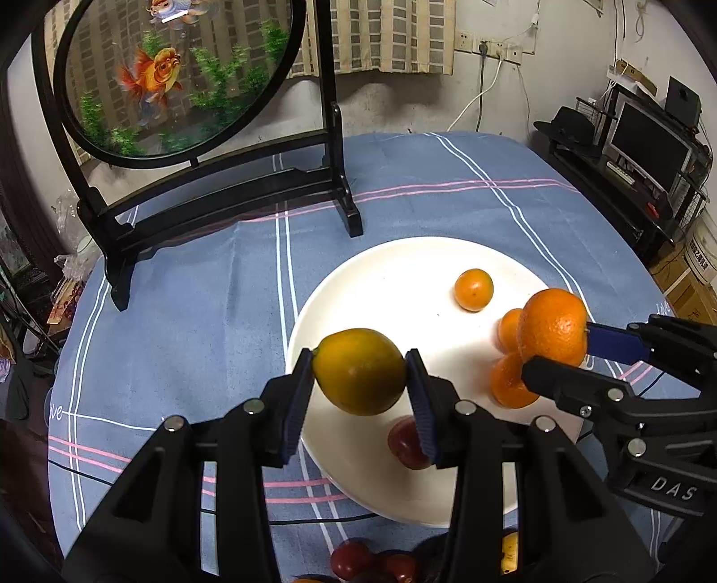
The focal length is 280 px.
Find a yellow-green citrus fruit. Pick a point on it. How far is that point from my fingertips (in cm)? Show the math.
Where the fingertips would meet: at (357, 356), depth ≈ 13.1 cm
Yellow-green citrus fruit: at (360, 371), depth ≈ 10.2 cm
Ahead = object depth - fingertip depth = 10.2 - 13.1 = -2.9 cm
Right of the fingertips ≈ 0.1 cm
Down from the fingertips ≈ -0.1 cm
Straight-line distance = sqrt(ahead^2 + right^2 + down^2) = sqrt((-2.9)^2 + 0.1^2 + (-0.1)^2) = 2.9 cm
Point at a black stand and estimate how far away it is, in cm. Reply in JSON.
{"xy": [215, 197], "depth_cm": 30.5}
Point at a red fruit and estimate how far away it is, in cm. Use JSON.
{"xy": [406, 442], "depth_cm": 15.0}
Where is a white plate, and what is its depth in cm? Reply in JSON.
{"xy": [403, 265], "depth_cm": 26.5}
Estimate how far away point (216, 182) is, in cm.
40.6
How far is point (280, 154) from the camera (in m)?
0.453
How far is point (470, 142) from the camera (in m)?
0.454
